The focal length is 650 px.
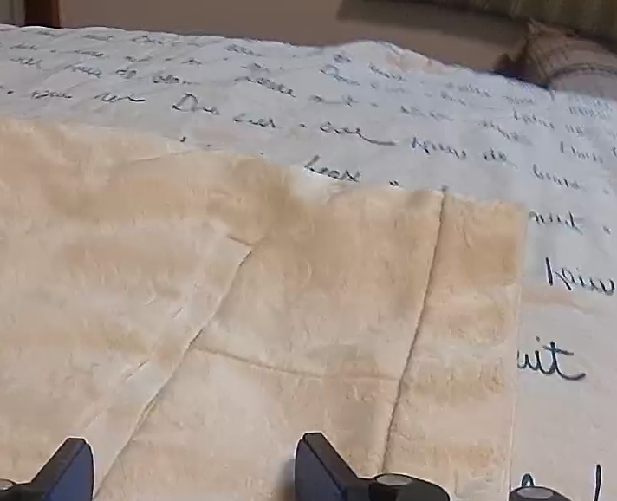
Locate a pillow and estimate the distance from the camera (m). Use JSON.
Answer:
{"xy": [594, 70], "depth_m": 0.961}

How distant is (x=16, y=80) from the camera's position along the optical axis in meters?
0.486

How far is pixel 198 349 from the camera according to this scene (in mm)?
181

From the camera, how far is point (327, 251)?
21.7 cm

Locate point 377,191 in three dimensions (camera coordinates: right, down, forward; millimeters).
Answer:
(25, -21, 234)

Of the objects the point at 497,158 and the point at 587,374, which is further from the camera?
the point at 497,158

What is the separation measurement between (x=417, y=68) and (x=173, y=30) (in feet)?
3.339

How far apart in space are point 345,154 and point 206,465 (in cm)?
27.6

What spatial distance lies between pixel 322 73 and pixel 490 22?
911 mm

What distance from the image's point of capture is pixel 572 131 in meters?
0.492

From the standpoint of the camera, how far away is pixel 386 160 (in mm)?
389

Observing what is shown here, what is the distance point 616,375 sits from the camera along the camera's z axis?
0.232 m

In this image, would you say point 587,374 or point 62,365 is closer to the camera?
point 62,365

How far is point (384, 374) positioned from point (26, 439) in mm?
94

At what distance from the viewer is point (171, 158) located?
9.92 inches

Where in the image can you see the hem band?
(472,330)

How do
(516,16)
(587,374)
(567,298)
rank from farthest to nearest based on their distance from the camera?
1. (516,16)
2. (567,298)
3. (587,374)

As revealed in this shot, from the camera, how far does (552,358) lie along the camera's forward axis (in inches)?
9.38

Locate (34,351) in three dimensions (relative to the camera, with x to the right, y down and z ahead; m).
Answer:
(-0.080, 0.029, 0.175)
